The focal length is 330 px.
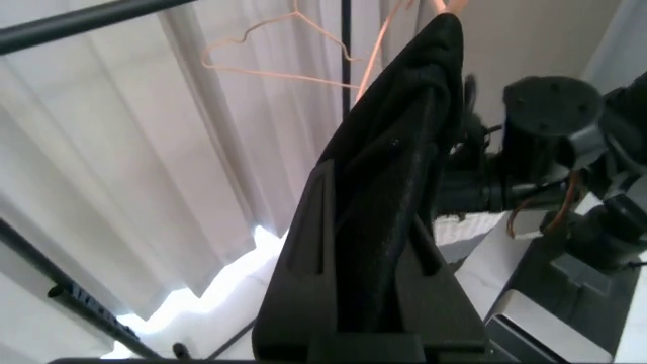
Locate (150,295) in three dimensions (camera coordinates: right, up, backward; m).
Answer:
(-0.623, -0.406, -1.204)

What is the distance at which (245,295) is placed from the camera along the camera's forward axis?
4.251 feet

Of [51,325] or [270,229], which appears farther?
[270,229]

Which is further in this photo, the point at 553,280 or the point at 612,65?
the point at 612,65

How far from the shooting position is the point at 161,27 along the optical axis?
0.81 metres

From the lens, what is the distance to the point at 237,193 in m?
1.21

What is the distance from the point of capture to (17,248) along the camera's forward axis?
494 millimetres

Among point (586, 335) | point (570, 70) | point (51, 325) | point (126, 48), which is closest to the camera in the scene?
point (586, 335)

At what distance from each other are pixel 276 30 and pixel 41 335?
1166mm

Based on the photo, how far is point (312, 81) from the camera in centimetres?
118.2

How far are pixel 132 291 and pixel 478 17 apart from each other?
1757 millimetres

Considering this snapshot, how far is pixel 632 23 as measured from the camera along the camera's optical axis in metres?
1.09

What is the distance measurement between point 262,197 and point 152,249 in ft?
1.38

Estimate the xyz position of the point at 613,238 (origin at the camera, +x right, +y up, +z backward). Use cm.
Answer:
(42.8, -7.6, -47.2)

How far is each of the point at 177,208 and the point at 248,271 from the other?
1.452 feet

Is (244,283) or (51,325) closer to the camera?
(51,325)

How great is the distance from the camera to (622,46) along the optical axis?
44.46 inches

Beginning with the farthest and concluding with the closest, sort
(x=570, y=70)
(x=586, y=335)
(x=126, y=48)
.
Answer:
1. (x=570, y=70)
2. (x=126, y=48)
3. (x=586, y=335)

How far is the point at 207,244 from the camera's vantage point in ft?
4.02

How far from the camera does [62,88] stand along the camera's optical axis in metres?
0.74

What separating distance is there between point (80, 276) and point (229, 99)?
72.0 cm

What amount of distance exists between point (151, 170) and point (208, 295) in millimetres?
588

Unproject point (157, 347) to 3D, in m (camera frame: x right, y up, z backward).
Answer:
(-0.578, -0.577, -1.164)
